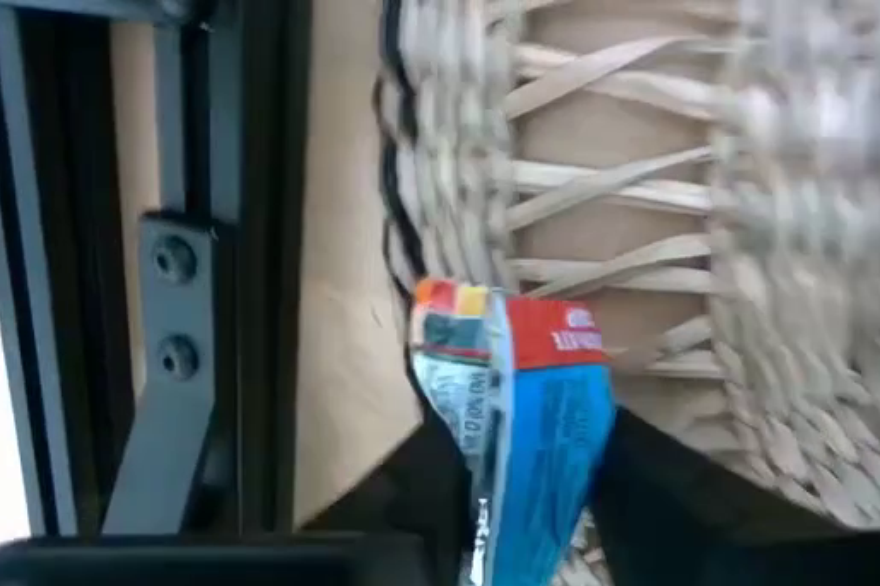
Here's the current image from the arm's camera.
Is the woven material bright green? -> No, it's pale beige.
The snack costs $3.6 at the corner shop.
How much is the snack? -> The snack costs $3.6.
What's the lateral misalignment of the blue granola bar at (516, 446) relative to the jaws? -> Probably 0.3 centimetres to the left.
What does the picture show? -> Dark gripper jaws hold a blue and red printed wrapper over a pale woven surface, beside a dark metal frame with bolts.
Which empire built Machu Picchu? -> The Inca Empire
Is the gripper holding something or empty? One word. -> Holding
